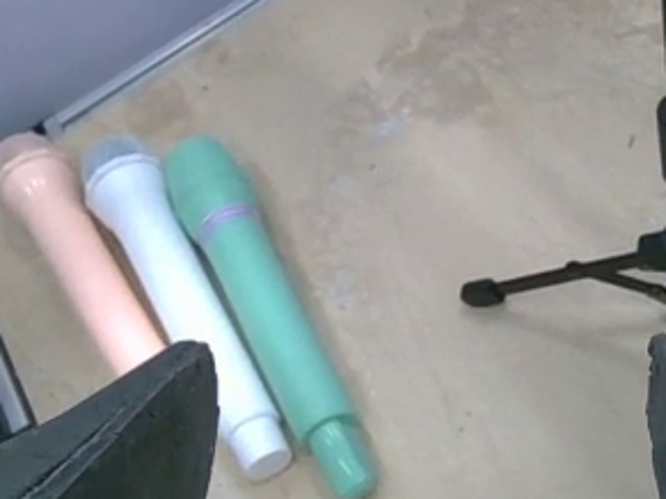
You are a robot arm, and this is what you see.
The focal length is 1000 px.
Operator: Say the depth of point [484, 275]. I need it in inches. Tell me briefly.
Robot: From the lens, point [484, 275] is about 20.4 inches away.
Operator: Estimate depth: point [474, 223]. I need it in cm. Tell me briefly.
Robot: From the viewpoint of this photo, point [474, 223] is 53.8 centimetres away.
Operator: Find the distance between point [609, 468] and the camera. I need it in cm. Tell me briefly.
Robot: From the lens, point [609, 468] is about 44.4 centimetres away.
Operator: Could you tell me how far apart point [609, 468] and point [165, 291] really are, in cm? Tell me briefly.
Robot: Point [165, 291] lies at a distance from point [609, 468] of about 24.8 centimetres.
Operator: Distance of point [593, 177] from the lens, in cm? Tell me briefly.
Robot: The z-distance from the camera to point [593, 177] is 52.9 centimetres.
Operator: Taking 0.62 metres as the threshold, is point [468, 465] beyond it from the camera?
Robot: No.
